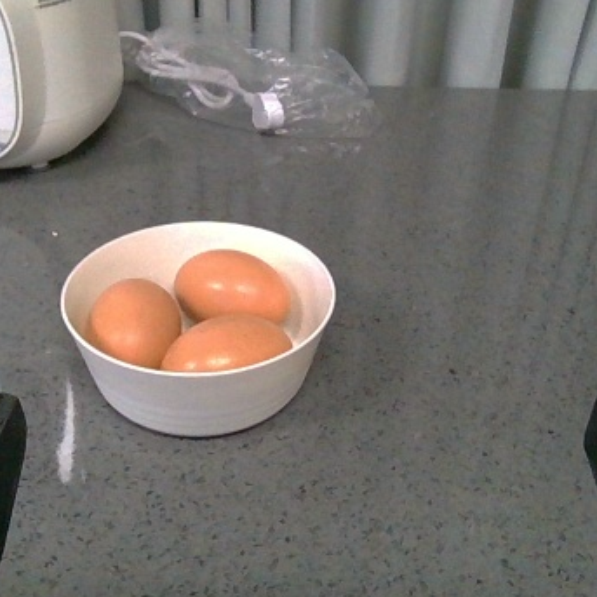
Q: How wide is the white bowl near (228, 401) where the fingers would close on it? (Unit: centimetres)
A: Around 10.7 cm.
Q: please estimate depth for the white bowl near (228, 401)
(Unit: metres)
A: Around 0.268 m.
